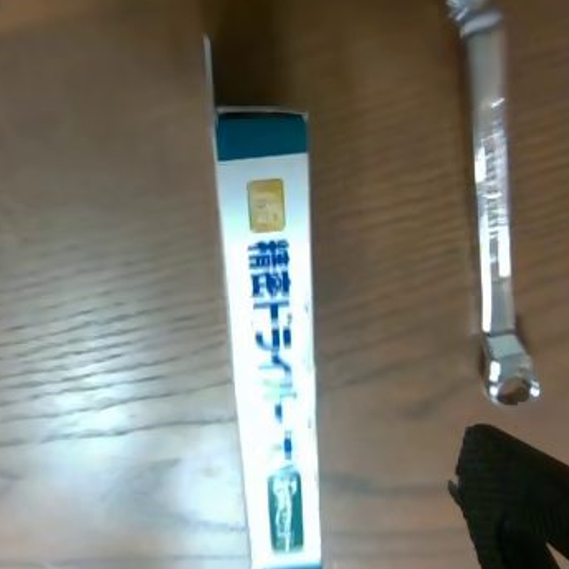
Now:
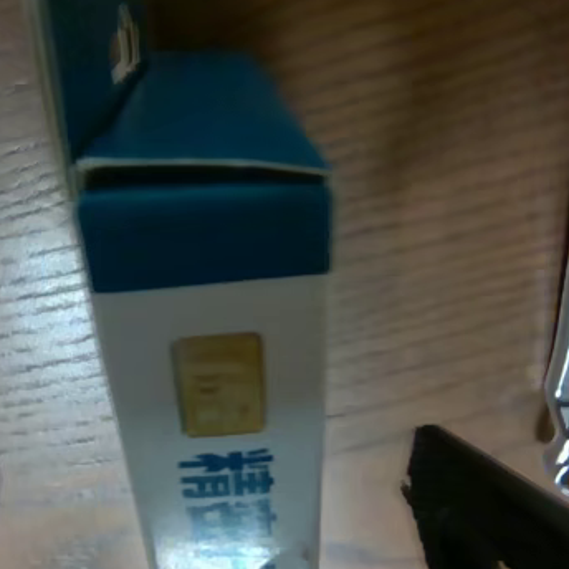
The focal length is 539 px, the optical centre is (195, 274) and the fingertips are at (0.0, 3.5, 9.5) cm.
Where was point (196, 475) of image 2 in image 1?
[255, 254]
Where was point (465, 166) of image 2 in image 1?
[398, 173]
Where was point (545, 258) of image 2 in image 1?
[461, 233]
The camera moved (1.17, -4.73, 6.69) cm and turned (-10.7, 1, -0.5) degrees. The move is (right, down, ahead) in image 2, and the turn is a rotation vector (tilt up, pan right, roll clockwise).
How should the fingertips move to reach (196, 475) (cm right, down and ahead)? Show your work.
Match in image 1: (255, 254)
Lens distortion: small
Without the rotation = (255, 254) rotated by (10.7, -1, 0.5) degrees = (247, 152)
Shift in y = 152 - 475 = -323 px
Pixels from centre = 152 - 274 = -122 px
Depth = (focal length · move down - pixels from centre · move ahead) / shift = (539 · (-4.73) - (-122) · 6.69) / (-323) = (-2549.47 - (-816.18)) / (-323) = -1733.29 / (-323) = 5.4 cm
Right of the camera = (x - centre x) · depth / focal length = (196 - 195) · 5.4 / 539 = 0.0 cm
Down from the camera = (y - centre y) · depth / focal length = (475 - 274) · 5.4 / 539 = 2.0 cm
From the fingertips = (right, down, depth) - fingertips = (0.0, 2.0, 5.4) - (0.0, 3.5, 9.5) = (0.0, -1.5, -4.1) cm
If I closed now, would that point be between the fingertips? no
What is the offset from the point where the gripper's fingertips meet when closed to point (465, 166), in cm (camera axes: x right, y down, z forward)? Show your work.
Match in image 1: (398, 173)
Lens distortion: small
Without the rotation = (398, 173) rotated by (10.7, -1, 0.5) degrees = (399, 67)
Shift in y = 67 - 166 = -99 px
Pixels from centre = 67 - 274 = -207 px
Depth = (focal length · move down - pixels from centre · move ahead) / shift = (539 · (-4.73) - (-207) · 6.69) / (-99) = (-2549.47 - (-1384.83)) / (-99) = -1164.64 / (-99) = 11.8 cm
Right of the camera = (x - centre x) · depth / focal length = (465 - 195) · 11.8 / 539 = 5.9 cm
Down from the camera = (y - centre y) · depth / focal length = (166 - 274) · 11.8 / 539 = -2.4 cm
From the fingertips = (right, down, depth) - fingertips = (5.9, -2.4, 11.8) - (0.0, 3.5, 9.5) = (5.9, -5.9, 2.3) cm
If I closed now, would that point be between the fingertips? no
